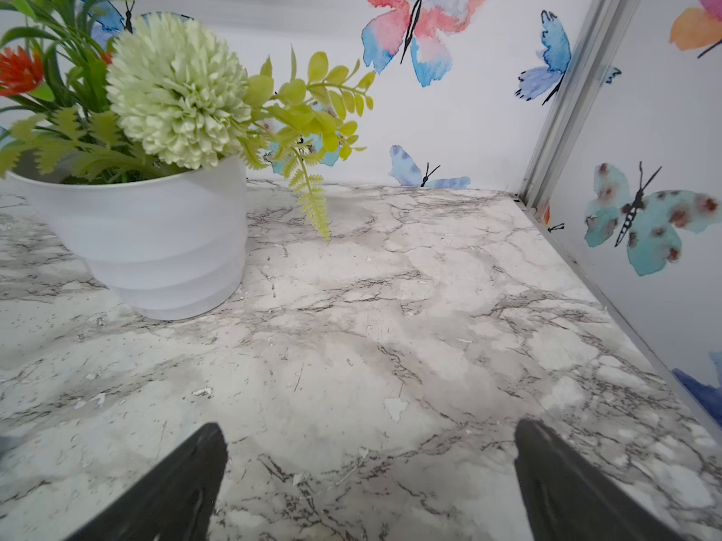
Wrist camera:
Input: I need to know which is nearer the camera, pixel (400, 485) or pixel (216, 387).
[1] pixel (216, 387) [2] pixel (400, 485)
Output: 2
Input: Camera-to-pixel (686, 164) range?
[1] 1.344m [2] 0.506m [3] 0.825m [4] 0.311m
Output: 4
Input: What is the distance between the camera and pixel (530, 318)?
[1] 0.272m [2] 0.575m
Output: 1
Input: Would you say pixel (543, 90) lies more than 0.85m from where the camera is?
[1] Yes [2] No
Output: 2
